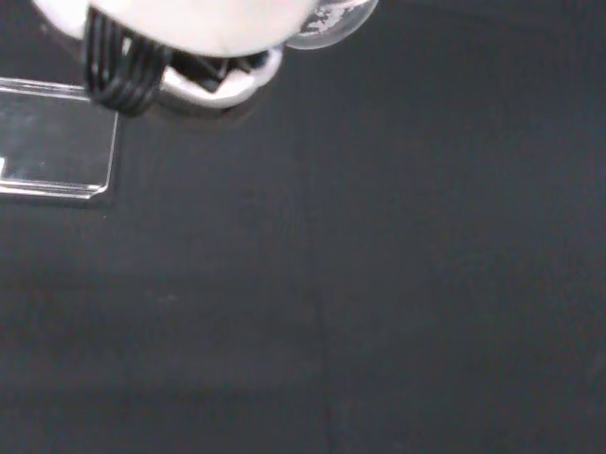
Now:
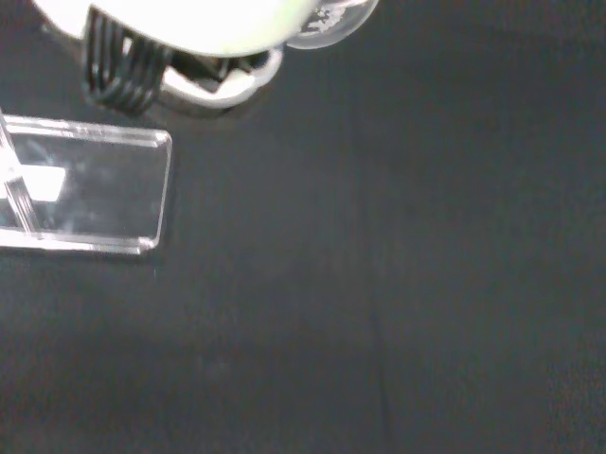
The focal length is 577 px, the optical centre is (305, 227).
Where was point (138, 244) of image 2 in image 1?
[88, 190]
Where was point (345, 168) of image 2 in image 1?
[284, 127]
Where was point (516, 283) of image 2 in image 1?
[439, 226]
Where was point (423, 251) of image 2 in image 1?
[356, 199]
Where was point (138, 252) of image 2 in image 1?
[87, 197]
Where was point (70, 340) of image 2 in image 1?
[23, 274]
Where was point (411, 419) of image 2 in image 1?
[343, 340]
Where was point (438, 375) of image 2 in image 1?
[368, 304]
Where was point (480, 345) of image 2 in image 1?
[406, 279]
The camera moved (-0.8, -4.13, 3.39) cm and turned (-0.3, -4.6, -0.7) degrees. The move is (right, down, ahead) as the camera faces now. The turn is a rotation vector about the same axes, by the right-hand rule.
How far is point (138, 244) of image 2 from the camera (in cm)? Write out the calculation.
Match in image 1: (88, 190)
Lens distortion: small
Without the rotation = (88, 190) rotated by (0.3, 4.6, 0.7) degrees = (140, 186)
Parallax in y = 186 − 244 = -58 px
Pixels from centre = 186 − 227 = -41 px
Depth = (focal length × move down − pixels from centre × move ahead) / parallax = (577 × (-4.13) − (-41) × 3.39) / (-58) = (-2383.01 − (-138.99)) / (-58) = -2244.02 / (-58) = 38.7 cm
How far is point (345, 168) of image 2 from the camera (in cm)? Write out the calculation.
Match in image 1: (284, 127)
Lens distortion: small
Without the rotation = (284, 127) rotated by (0.3, 4.6, 0.7) degrees = (332, 124)
Parallax in y = 124 − 168 = -44 px
Pixels from centre = 124 − 227 = -103 px
Depth = (focal length × move down − pixels from centre × move ahead) / parallax = (577 × (-4.13) − (-103) × 3.39) / (-44) = (-2383.01 − (-349.17)) / (-44) = -2033.84 / (-44) = 46.2 cm
